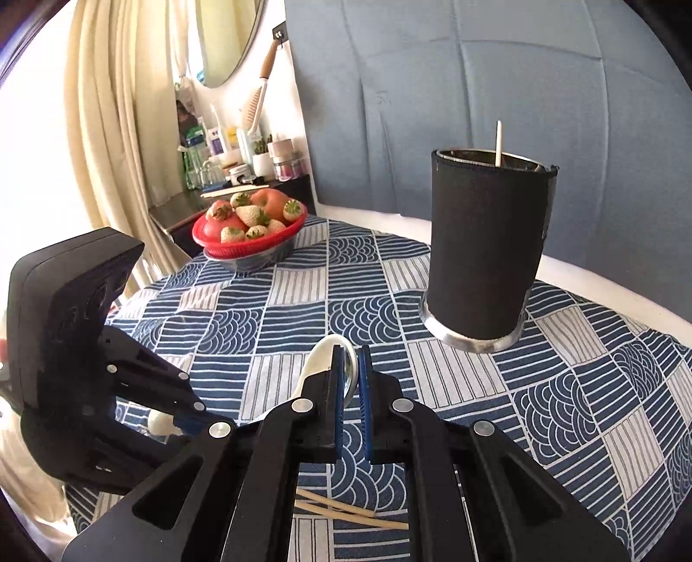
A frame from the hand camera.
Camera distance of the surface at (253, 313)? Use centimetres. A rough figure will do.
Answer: Close to 30 cm.
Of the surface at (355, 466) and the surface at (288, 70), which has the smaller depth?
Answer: Looks like the surface at (355, 466).
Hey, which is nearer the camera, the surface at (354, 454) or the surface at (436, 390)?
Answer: The surface at (354, 454) is the nearer one.
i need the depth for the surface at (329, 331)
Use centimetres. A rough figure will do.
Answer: 27 cm, roughly.
